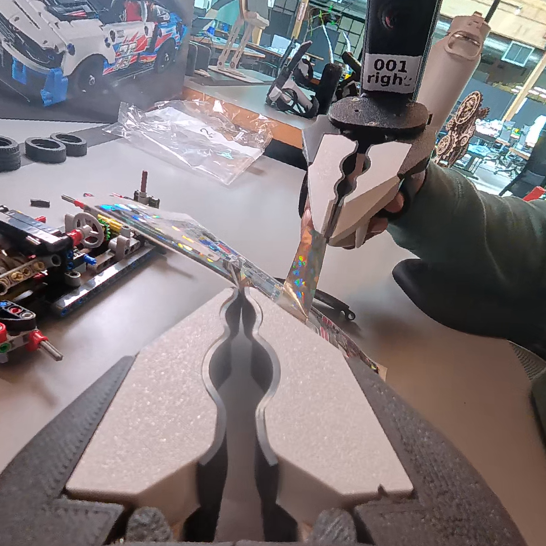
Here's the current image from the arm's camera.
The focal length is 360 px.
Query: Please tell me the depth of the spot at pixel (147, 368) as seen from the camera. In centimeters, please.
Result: 8.7 centimeters
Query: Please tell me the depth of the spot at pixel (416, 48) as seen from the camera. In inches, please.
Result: 11.1 inches
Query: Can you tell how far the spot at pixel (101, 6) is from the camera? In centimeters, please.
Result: 54.7 centimeters
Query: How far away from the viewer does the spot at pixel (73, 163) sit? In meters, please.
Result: 0.446 meters
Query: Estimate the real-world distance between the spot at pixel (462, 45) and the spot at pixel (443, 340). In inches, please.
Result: 24.6 inches
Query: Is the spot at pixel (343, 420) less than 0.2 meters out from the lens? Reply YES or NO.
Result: YES
